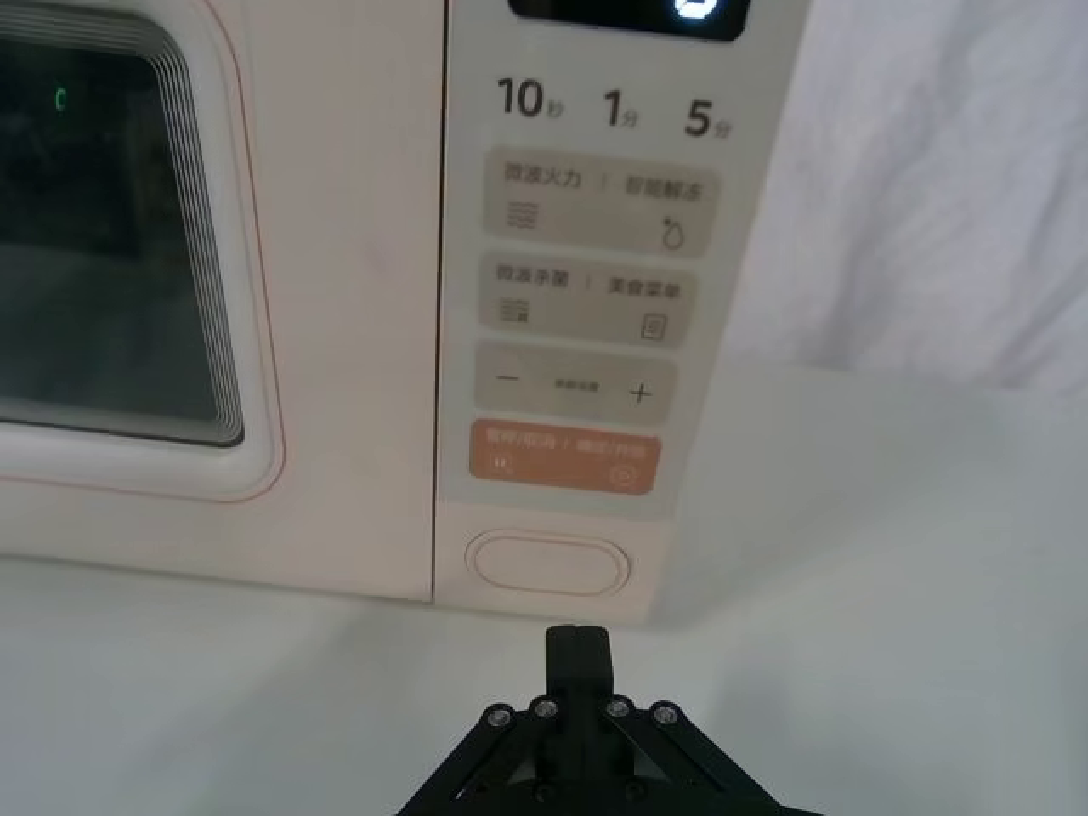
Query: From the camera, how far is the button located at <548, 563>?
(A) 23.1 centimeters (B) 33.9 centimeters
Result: (A) 23.1 centimeters
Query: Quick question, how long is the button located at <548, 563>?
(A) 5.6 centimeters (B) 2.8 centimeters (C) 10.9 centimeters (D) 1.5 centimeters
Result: (A) 5.6 centimeters
